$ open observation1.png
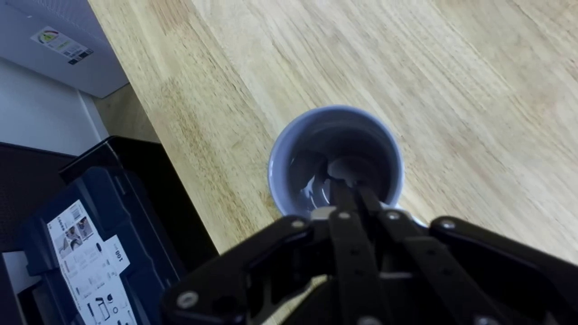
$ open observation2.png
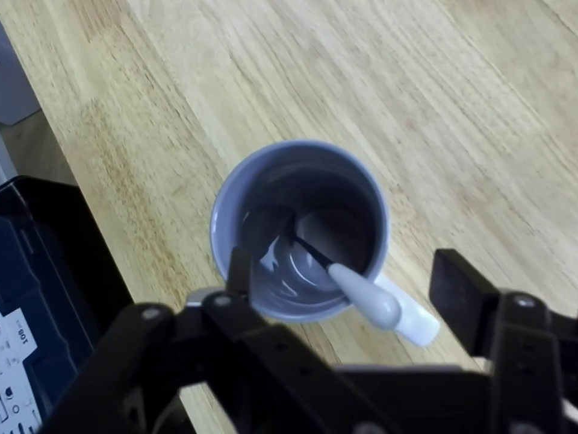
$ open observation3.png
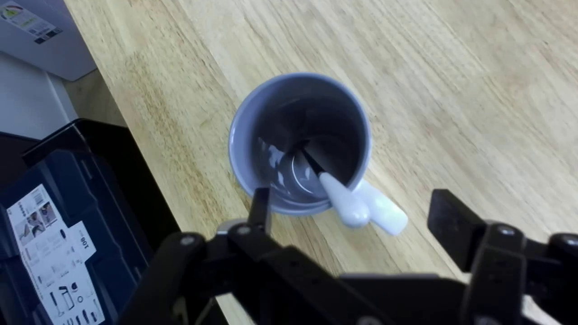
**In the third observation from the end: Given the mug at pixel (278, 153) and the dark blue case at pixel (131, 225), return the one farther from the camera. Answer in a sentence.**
Of the mug at pixel (278, 153) and the dark blue case at pixel (131, 225), the one sitting further away is the dark blue case.

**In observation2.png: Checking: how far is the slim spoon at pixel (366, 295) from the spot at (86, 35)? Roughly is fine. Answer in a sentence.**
The estimated distance from the spot at (86, 35) to the slim spoon at pixel (366, 295) is 373 millimeters.

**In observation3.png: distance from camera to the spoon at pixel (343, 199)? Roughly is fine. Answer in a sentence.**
The camera sees the spoon at pixel (343, 199) at a depth of 168 millimeters.

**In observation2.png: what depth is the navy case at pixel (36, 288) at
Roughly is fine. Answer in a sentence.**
The camera is separated from the navy case at pixel (36, 288) by 617 millimeters.

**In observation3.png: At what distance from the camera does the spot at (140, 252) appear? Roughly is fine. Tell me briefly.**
The spot at (140, 252) sits 627 millimeters from the camera.

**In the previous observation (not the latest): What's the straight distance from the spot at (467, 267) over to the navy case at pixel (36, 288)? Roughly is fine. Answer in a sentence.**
Going straight from the spot at (467, 267) to the navy case at pixel (36, 288) covers 639 millimeters.

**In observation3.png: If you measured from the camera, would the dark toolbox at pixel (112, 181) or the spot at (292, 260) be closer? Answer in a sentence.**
Looking at the dark toolbox at pixel (112, 181) and the spot at (292, 260), the camera sits closer to the spot at (292, 260).

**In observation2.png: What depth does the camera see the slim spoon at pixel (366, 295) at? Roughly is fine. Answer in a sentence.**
The estimated depth of the slim spoon at pixel (366, 295) from the camera is 181 millimeters.

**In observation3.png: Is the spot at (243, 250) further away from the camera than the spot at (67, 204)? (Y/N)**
N

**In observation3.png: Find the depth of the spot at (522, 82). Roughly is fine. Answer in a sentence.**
From where the picture was taken, the spot at (522, 82) is about 286 millimeters away.

